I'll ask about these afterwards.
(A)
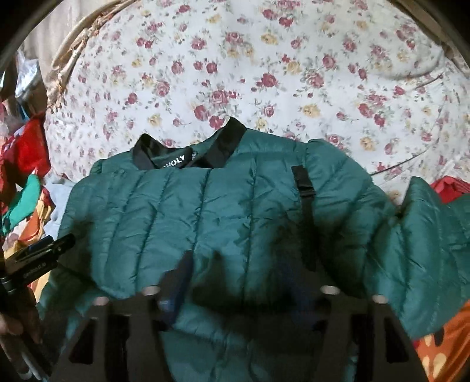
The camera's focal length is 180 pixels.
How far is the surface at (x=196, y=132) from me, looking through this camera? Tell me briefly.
Its depth is about 25.9 centimeters.
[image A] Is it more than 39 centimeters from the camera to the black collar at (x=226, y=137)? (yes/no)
No.
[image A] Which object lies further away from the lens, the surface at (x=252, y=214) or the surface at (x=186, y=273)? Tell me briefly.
That would be the surface at (x=252, y=214).
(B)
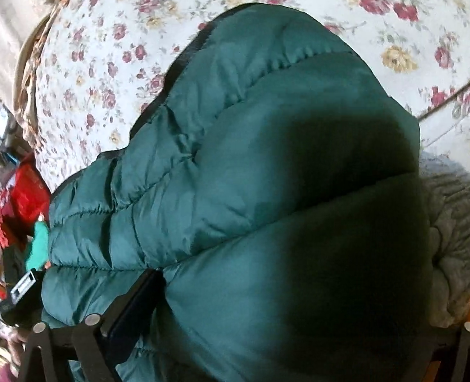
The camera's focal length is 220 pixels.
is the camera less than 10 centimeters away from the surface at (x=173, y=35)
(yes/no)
No.
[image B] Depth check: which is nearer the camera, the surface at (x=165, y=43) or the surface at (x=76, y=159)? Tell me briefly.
The surface at (x=165, y=43), it seems.
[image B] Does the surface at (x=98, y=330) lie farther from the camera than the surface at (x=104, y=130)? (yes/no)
No.
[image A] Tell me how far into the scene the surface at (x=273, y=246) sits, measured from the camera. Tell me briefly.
Approximately 14.3 centimeters.
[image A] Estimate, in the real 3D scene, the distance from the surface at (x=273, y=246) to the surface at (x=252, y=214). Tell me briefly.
Best guess: 3.5 centimeters.
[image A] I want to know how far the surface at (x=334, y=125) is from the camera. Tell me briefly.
About 21.4 centimeters from the camera.
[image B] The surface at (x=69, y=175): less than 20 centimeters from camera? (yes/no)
No.
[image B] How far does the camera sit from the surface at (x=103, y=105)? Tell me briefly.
28.3 centimeters, roughly.
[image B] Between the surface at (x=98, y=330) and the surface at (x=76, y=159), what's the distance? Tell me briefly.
Straight line: 50.0 centimeters.
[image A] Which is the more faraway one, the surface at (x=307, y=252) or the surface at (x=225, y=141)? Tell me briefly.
The surface at (x=225, y=141), it's more distant.
